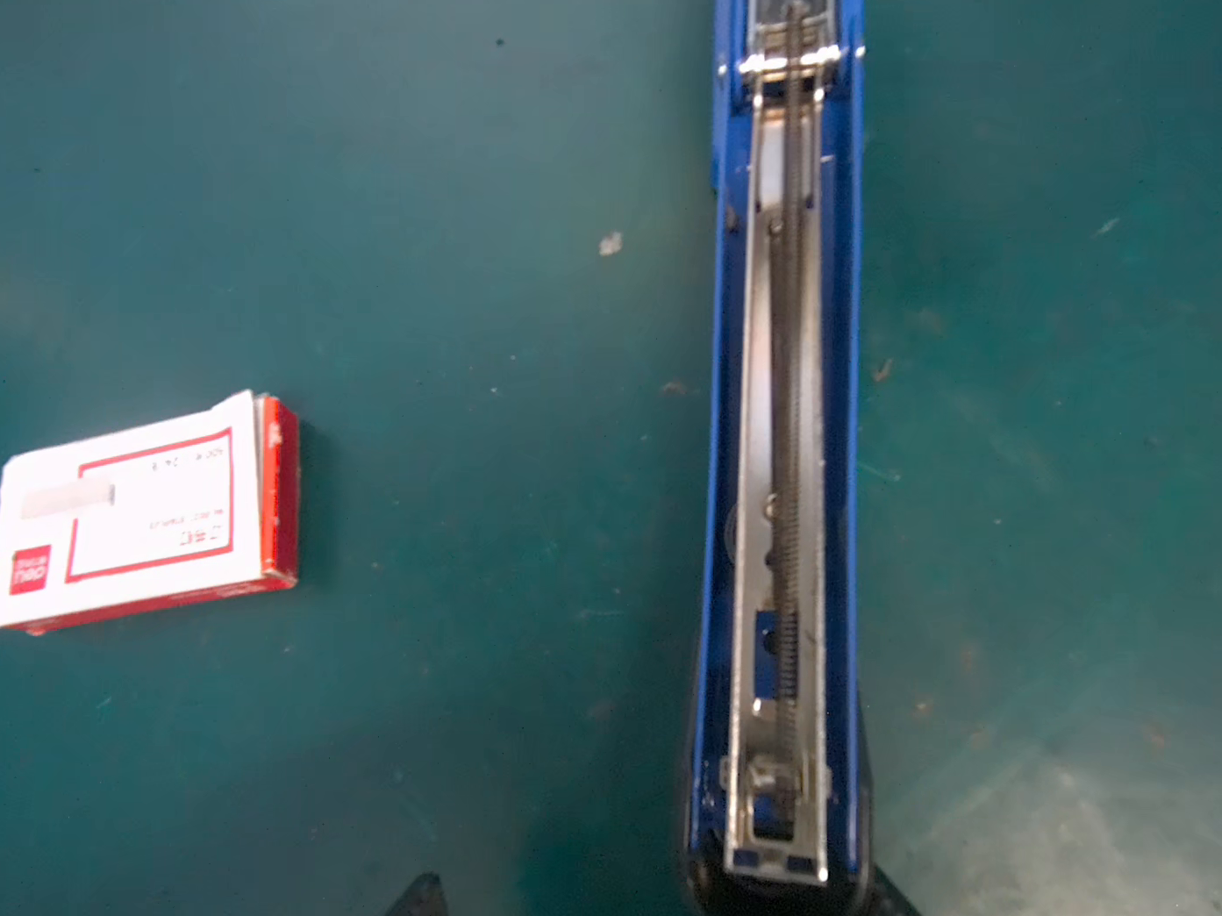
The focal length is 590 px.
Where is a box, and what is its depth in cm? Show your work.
Location: (146, 518)
Opposite edges: (126, 431), (158, 608)
Apparent span = √((158 - 126)² + (608 - 431)²) = 180 px
Physical span ≈ 4.0 cm
Depth = focal length · physical span / apparent span = 590 · 4.0 / 180 = 13.1 cm
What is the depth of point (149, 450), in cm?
13.0
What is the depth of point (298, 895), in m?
0.116
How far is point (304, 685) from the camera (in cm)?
12.5
